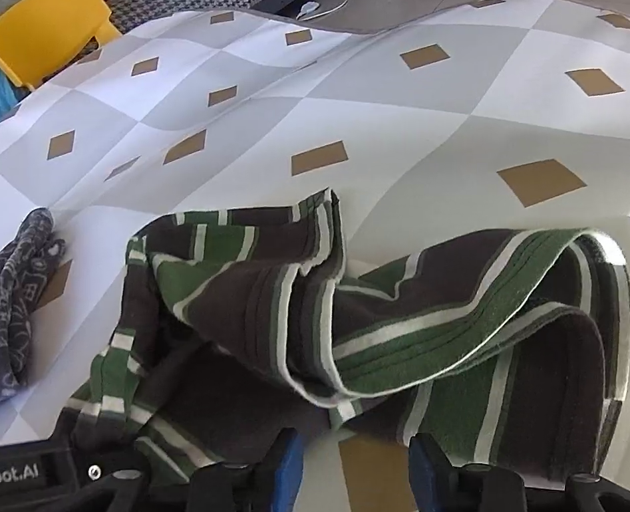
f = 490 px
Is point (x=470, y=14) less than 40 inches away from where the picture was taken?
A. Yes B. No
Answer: A
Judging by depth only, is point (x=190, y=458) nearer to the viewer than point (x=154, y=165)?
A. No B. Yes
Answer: B
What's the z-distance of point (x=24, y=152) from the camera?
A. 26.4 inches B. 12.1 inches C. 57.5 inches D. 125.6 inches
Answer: A
